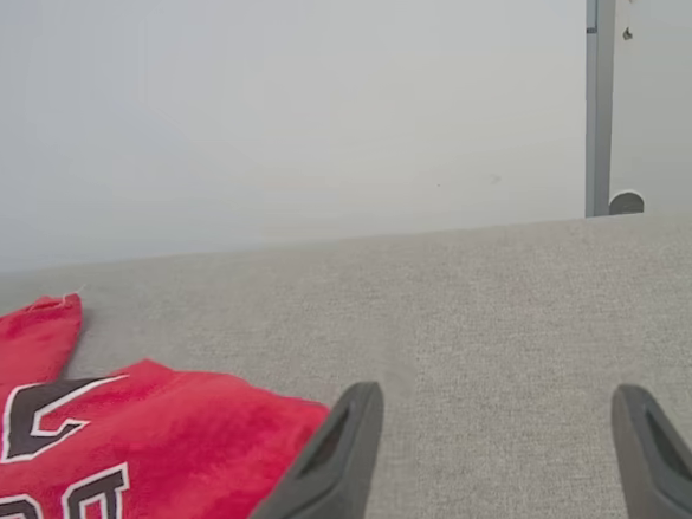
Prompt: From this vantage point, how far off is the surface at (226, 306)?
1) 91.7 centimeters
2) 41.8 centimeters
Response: 2)

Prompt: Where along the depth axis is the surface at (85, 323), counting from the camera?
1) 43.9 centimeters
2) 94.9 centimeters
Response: 1)

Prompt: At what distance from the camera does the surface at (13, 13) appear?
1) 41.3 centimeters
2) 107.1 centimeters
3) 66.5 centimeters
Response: 3)

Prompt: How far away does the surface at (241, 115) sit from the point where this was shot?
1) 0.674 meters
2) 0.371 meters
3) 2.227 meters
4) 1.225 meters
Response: 1)

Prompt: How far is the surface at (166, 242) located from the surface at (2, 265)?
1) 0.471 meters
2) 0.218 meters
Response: 2)

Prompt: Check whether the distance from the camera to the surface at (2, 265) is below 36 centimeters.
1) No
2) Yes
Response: 1)

